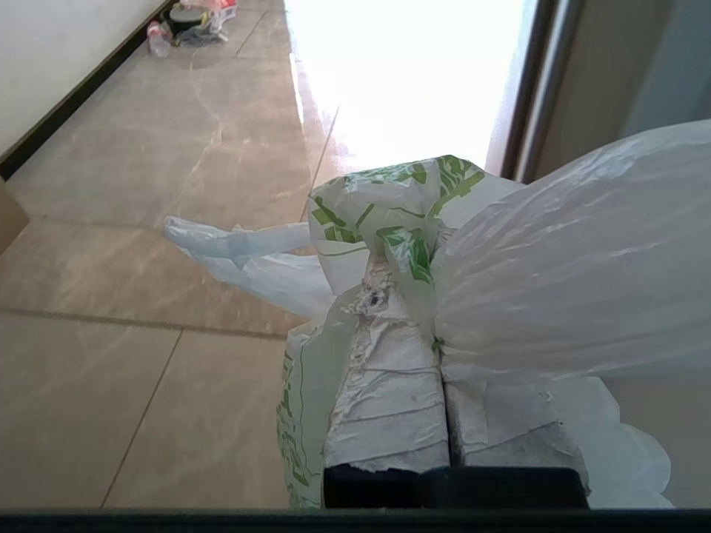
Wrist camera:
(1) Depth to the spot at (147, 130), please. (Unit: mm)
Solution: 1362 mm from the camera.
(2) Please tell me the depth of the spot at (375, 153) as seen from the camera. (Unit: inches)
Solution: Around 49.4 in.
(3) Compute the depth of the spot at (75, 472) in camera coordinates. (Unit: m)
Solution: It's roughly 0.744 m from the lens.
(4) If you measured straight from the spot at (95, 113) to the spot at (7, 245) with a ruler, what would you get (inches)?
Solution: About 21.1 in, straight-line.
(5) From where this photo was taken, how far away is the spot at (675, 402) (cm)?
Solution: The camera is 45.5 cm from the spot at (675, 402).
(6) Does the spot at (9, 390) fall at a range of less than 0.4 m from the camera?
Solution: No.
